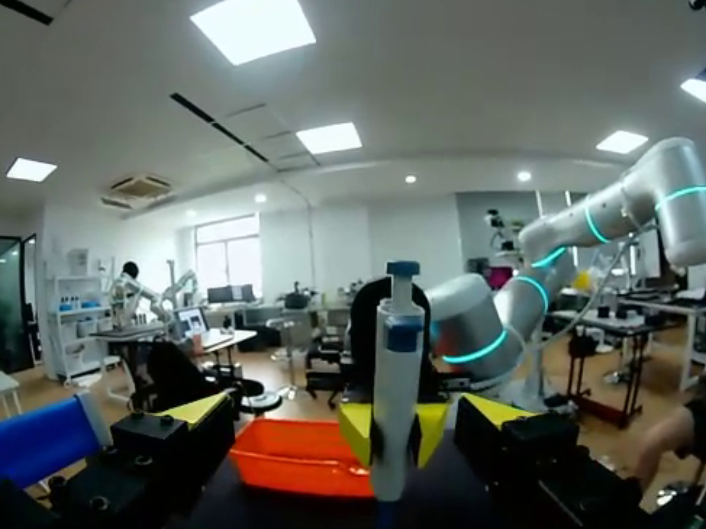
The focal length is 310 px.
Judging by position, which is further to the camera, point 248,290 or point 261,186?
point 248,290

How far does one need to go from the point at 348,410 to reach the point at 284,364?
4.129m

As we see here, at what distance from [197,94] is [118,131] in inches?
35.81

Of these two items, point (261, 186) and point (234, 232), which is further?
point (234, 232)

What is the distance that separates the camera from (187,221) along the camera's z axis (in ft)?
17.160

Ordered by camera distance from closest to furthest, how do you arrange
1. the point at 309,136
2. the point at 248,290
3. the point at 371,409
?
the point at 371,409
the point at 309,136
the point at 248,290

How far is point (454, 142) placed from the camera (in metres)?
3.345

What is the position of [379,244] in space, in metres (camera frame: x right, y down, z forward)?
(0.448, -0.348, 5.273)

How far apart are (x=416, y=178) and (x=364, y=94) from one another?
2287mm

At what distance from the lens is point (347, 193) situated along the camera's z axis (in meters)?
4.974

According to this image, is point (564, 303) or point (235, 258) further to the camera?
point (235, 258)

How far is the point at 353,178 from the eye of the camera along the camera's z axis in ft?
14.050

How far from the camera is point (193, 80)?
66.93 inches

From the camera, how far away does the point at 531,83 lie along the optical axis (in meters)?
1.941

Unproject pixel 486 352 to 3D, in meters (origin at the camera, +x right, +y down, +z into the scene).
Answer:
(0.182, 0.117, 0.378)

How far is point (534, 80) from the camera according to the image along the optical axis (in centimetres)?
188.5

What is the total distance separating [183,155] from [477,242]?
187.03 inches

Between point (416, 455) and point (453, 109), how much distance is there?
9.978 ft

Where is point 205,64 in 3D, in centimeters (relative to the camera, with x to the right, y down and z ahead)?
(-96.5, -136.8, 156.9)

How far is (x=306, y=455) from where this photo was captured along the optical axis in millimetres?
563

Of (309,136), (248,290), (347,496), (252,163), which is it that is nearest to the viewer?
(347,496)

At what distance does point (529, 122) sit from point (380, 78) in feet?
5.742

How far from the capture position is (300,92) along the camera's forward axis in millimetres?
2172
